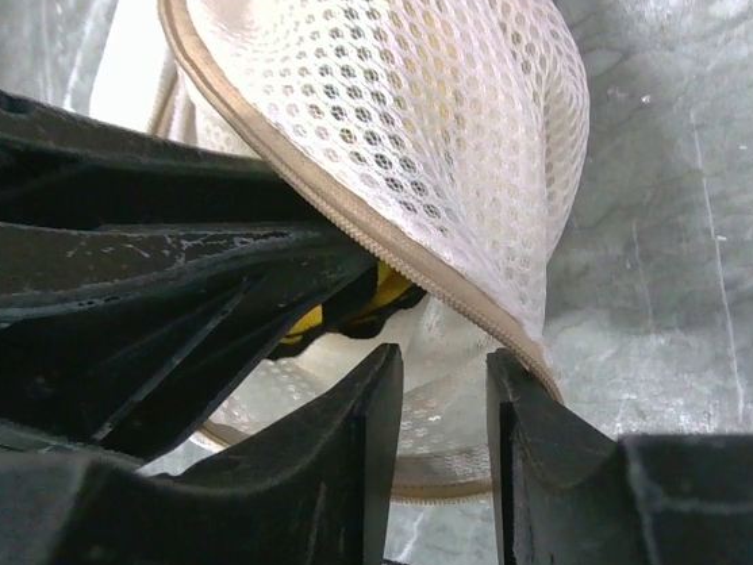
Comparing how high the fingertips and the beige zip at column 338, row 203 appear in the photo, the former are lower.
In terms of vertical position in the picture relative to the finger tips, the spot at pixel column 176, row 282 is further up.
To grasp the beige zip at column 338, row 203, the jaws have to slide left.
